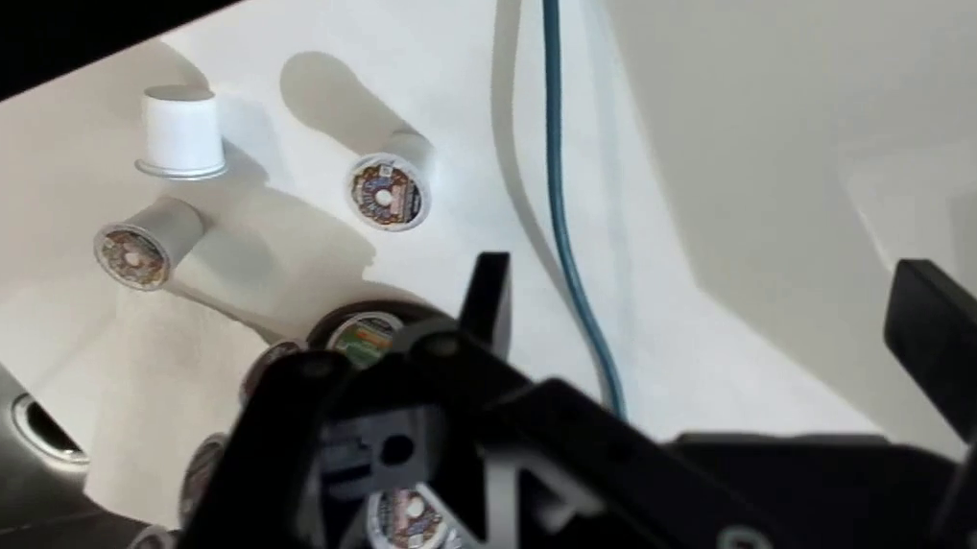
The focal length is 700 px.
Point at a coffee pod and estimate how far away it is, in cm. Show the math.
Pixel: (389, 192)
Edges: (387, 230), (390, 137)
Size in the image = sqrt((390 - 387)^2 + (230 - 137)^2) = 93 px
Real size: about 5.3 cm
Depth = focal length * real size / size in the image = 700 * 5.3 / 93 = 39.9 cm
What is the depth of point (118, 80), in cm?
41.5
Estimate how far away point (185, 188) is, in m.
0.445
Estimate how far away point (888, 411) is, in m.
0.474
